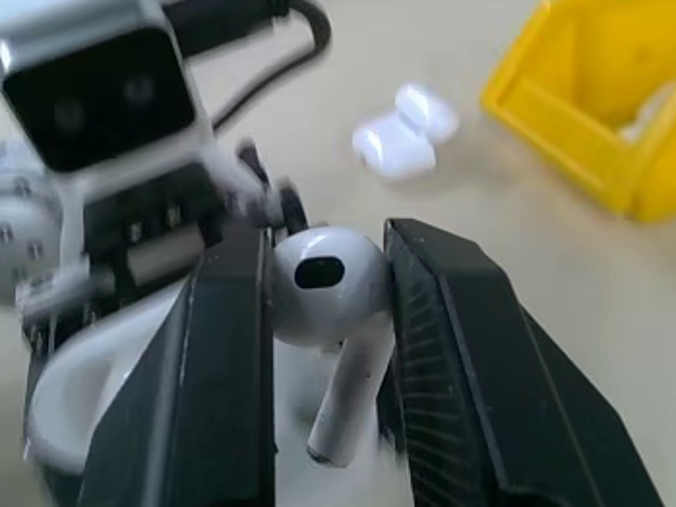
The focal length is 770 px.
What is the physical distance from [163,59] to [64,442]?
9.7 centimetres

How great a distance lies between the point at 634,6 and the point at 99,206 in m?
0.328

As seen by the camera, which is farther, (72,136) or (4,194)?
(4,194)

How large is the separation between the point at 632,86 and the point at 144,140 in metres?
0.320

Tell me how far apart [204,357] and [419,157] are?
34.1 centimetres

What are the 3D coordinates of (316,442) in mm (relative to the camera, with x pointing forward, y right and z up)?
(123, -3, -29)

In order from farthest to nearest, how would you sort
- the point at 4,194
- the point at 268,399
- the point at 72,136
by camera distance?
the point at 4,194 > the point at 72,136 > the point at 268,399

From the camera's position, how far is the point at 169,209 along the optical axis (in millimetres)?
197

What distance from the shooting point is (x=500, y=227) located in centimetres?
36.4

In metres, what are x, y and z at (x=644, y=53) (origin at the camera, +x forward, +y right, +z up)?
(0.423, 0.168, 0.111)

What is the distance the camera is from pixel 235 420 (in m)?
0.063

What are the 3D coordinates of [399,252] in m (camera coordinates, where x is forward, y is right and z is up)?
(0.094, 0.007, 0.000)

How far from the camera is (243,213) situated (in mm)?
201

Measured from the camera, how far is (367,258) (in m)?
0.097

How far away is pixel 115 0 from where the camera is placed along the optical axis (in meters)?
0.175

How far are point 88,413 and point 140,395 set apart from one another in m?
0.067

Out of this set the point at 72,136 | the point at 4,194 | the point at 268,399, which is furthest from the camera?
the point at 4,194

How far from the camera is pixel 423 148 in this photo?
40.1 cm

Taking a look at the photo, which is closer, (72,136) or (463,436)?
(463,436)

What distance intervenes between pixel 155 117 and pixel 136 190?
0.021 meters

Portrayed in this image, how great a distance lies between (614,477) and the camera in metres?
0.063

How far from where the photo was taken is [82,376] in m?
0.131
